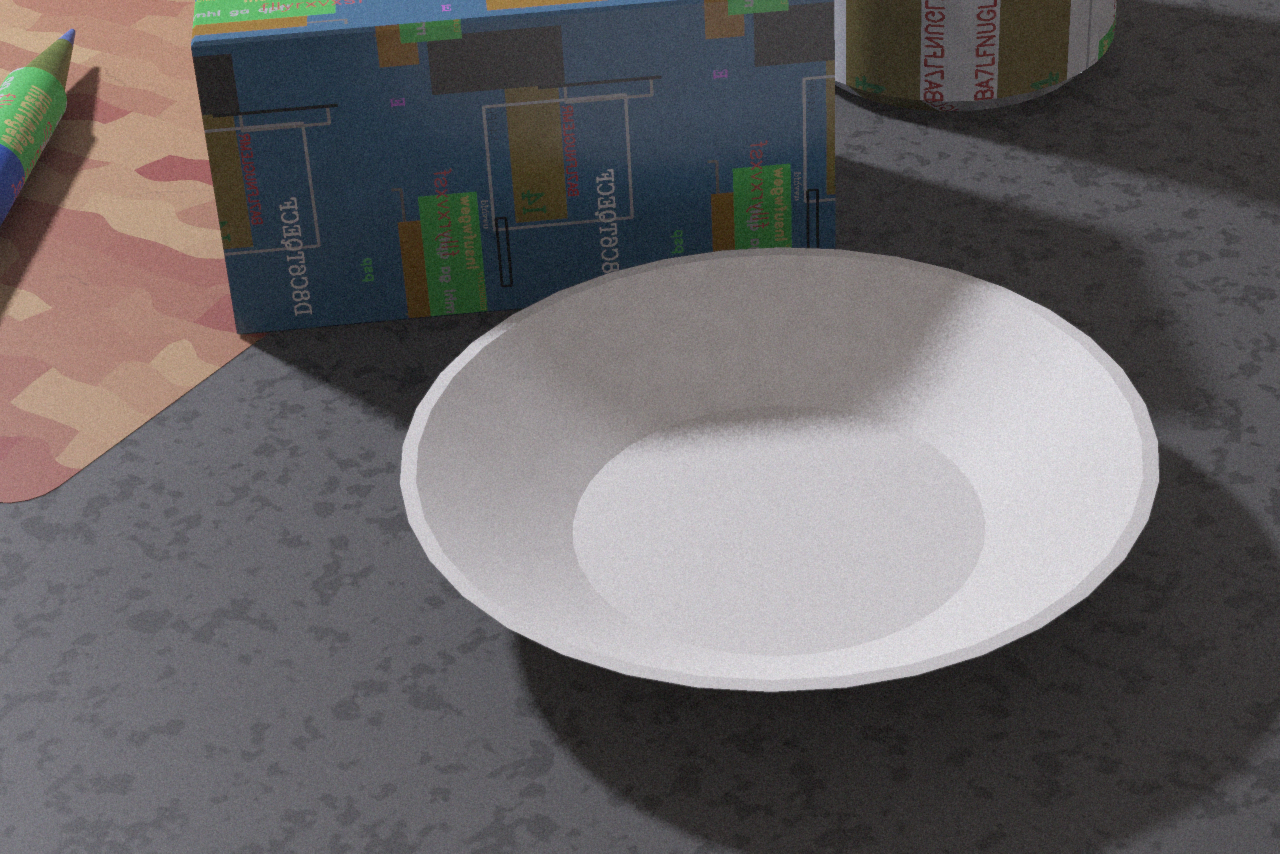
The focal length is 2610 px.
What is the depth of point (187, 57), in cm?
69.5
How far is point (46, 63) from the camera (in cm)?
66.4
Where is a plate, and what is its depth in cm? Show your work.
Pixel: (779, 469)
Endpoints: (402, 490), (1157, 448)
Apparent size = sqrt((1157 - 402)**2 + (490 - 448)**2) = 756 px
True size ~ 14.2 cm
Depth = focal length * true size / apparent size = 2610 * 14.2 / 756 = 49.0 cm
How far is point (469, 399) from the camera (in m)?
0.52
